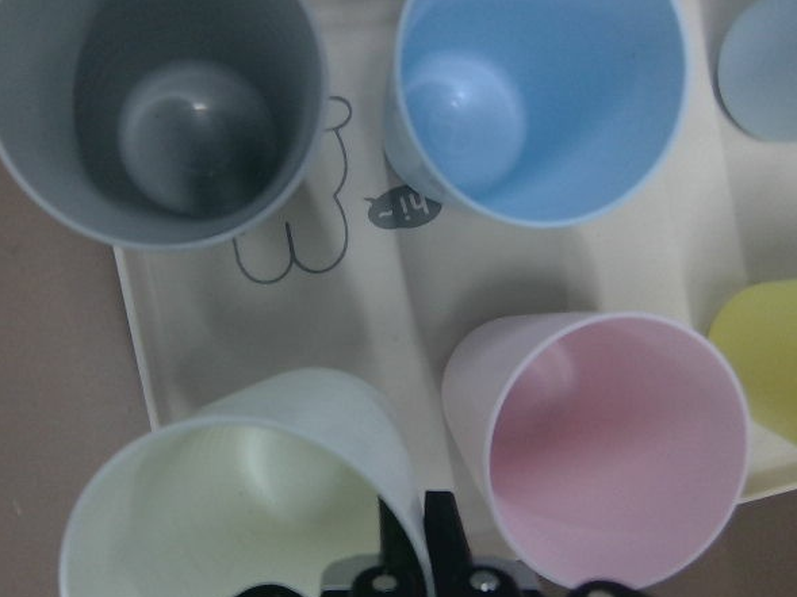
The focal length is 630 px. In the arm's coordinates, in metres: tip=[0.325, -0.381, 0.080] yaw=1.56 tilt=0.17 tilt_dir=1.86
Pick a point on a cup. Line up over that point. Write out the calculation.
Cup: at (152, 104)
Spot straight below the gripper: (367, 440)
Offset right in the picture ≈ -0.072 m
Offset up in the picture ≈ 0.123 m
Picture right, in the arm's axes = (cos(yaw), sin(yaw)) = (cos(1.56), sin(1.56)) = (0.011, 1.000)
Picture up, in the arm's axes = (-sin(yaw), cos(yaw)) = (-1.000, 0.011)
Move = offset right × picture right + offset up × picture up = -0.072 × (0.011, 1.000) + 0.123 × (-1.000, 0.011) = (-0.124, -0.071) m
New position = tip + move = (0.325, -0.381) + (-0.124, -0.071) = (0.201, -0.452) m
Length of the move = √((-0.124)² + (-0.071)²) = 0.143 m
Lined up before the move (within 0.02 m)? 0.143 ≥ 0.02, so no
